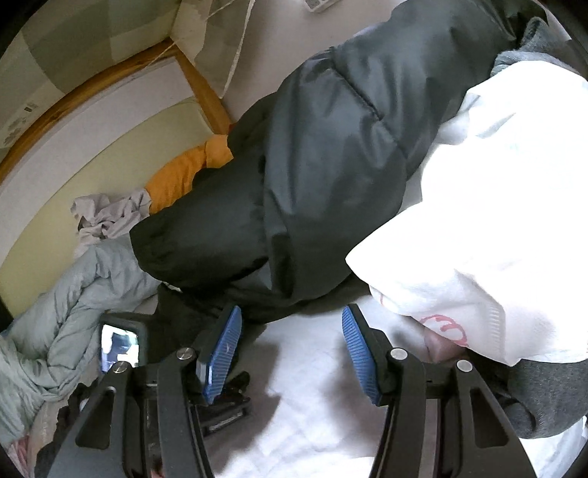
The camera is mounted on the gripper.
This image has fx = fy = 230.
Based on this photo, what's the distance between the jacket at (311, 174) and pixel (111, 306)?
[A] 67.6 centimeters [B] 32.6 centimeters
[A] 67.6 centimeters
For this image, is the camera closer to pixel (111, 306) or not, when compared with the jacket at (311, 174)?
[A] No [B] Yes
[A] No
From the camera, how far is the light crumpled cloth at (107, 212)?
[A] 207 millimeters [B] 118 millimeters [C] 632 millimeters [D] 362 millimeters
[C] 632 millimeters
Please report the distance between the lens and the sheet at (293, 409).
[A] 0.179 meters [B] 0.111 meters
[A] 0.179 meters
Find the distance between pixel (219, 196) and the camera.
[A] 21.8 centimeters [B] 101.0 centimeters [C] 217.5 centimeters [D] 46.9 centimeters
[A] 21.8 centimeters
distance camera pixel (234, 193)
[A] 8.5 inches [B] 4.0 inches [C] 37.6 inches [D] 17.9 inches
[A] 8.5 inches
